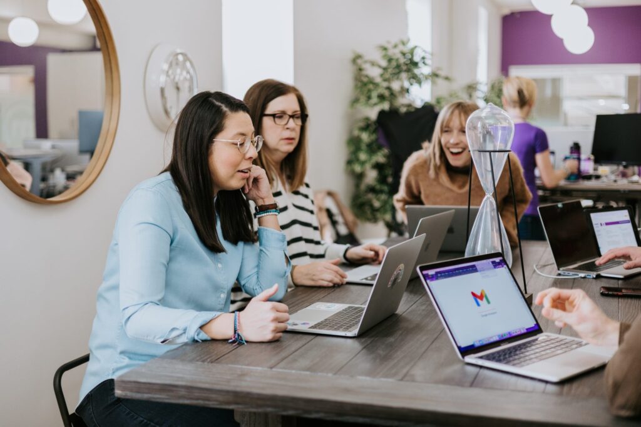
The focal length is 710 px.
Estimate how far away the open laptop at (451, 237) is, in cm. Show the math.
Opposite edges: (405, 210), (477, 212)
True size: about 27.8 cm
Apparent size = sqrt((477 - 405)^2 + (212 - 210)^2) = 72 px
Depth = focal length * true size / apparent size = 710 * 27.8 / 72 = 274.1 cm
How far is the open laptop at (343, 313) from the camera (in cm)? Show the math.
Opposite edges: (287, 329), (425, 234)
True size: about 41.6 cm
Apparent size = sqrt((425 - 287)^2 + (329 - 234)^2) = 168 px
Depth = focal length * true size / apparent size = 710 * 41.6 / 168 = 175.8 cm
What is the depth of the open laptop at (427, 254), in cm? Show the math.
Opposite edges: (351, 283), (454, 210)
True size: about 41.7 cm
Apparent size = sqrt((454 - 351)^2 + (283 - 210)^2) = 126 px
Depth = focal length * true size / apparent size = 710 * 41.7 / 126 = 235.0 cm
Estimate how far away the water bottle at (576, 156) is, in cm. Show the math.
Opposite edges: (574, 141), (574, 180)
True size: about 32.3 cm
Apparent size = 180 - 141 = 39 px
Depth = focal length * true size / apparent size = 710 * 32.3 / 39 = 588.0 cm
